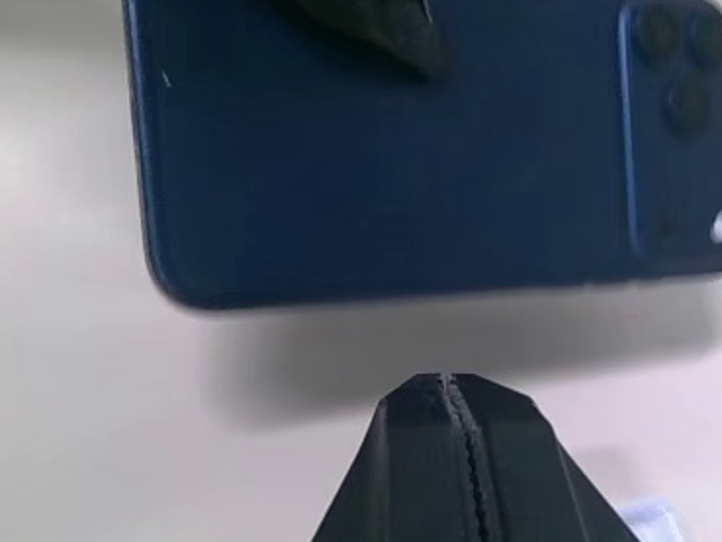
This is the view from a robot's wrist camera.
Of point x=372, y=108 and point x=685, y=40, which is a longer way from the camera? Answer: Point x=685, y=40
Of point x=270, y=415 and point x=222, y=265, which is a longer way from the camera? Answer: Point x=270, y=415
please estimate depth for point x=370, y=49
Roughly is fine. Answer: 0.16m
